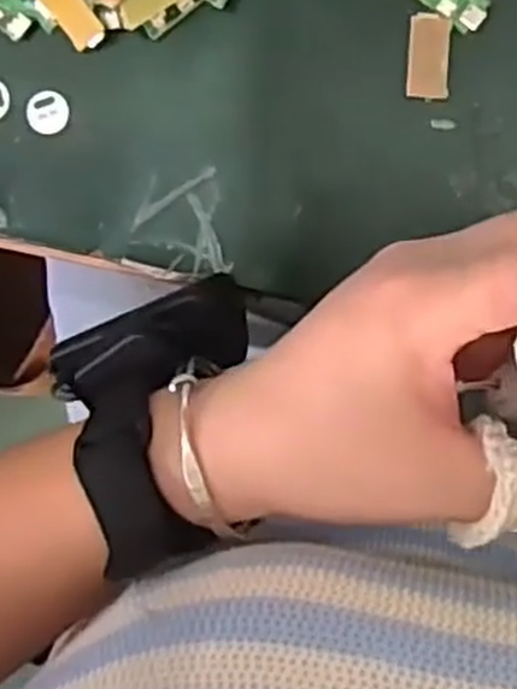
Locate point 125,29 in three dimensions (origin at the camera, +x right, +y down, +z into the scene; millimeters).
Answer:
(-52, -124, 347)

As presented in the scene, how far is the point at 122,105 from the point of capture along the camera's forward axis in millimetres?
353

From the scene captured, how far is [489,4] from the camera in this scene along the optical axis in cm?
32.5

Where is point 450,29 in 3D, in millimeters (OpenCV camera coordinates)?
(73, -119, 327)

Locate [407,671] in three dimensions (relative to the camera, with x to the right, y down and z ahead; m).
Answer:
(0.038, 0.082, 0.232)

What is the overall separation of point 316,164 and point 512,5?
0.095m

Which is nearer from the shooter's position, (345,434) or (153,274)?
(345,434)

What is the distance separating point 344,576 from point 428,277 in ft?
0.283

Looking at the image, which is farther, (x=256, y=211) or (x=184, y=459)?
(x=256, y=211)

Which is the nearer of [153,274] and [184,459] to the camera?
[184,459]

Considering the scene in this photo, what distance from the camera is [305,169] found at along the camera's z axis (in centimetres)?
34.2

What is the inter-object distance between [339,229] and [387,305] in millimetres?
109

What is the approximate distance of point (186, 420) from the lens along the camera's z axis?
274mm

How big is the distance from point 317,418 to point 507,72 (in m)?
0.164

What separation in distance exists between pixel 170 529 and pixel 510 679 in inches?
4.14

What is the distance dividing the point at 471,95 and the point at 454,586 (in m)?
0.181

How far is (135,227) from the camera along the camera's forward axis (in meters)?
0.353

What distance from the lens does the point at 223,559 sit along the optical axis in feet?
0.873

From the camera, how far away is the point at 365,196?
34.2 centimetres

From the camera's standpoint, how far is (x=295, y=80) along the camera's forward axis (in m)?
0.338

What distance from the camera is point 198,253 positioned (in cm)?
34.6
